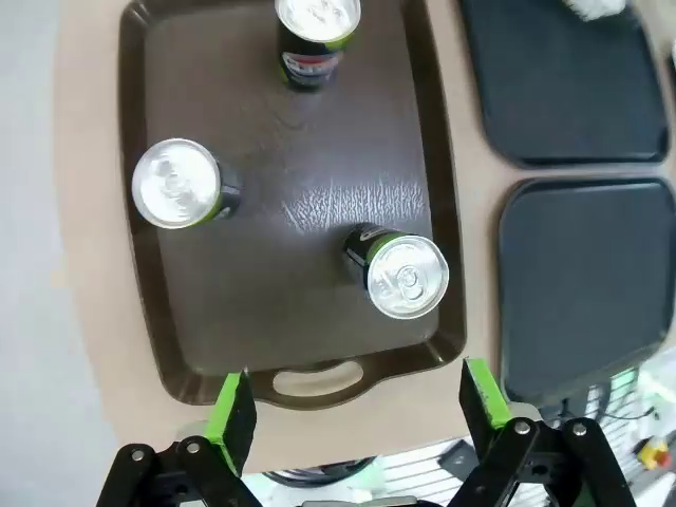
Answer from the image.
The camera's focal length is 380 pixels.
**Question:** Which of these two is further from the camera: pixel (445,83), pixel (582,279)?
**Answer:** pixel (582,279)

**Question:** Please compute the straight-line distance between pixel (96,77) and pixel (546,304). (in centimetres)
**Answer:** 53

**Question:** What's the z-distance of pixel (266,41) from the camera, in centimetres?
**Answer:** 31

**Question:** Give me the range from the camera to pixel (163,337). (in centimetres)
**Answer:** 32

**Question:** Depth of pixel (416,474) from the viewer, in centimetres?
**Answer:** 56

**Question:** Depth reading at pixel (546,304), in centimetres?
**Answer:** 39

